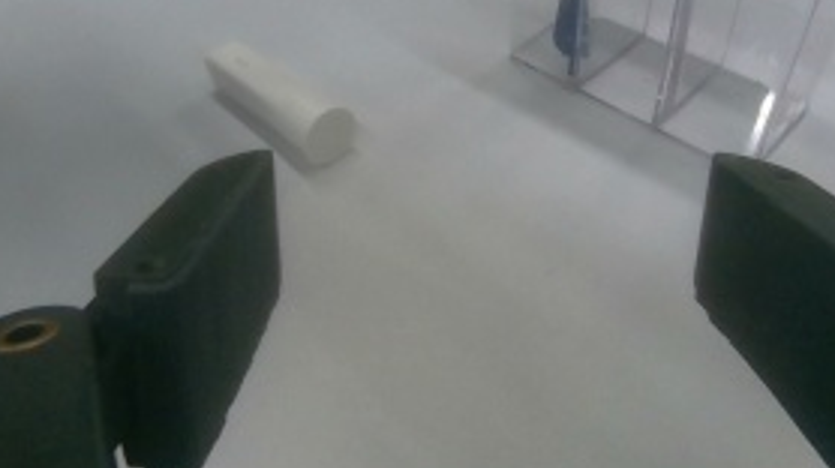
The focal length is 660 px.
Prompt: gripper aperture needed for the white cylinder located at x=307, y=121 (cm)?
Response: Approximately 2.4 centimeters

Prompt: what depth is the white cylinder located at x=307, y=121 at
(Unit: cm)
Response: Approximately 26.7 centimeters

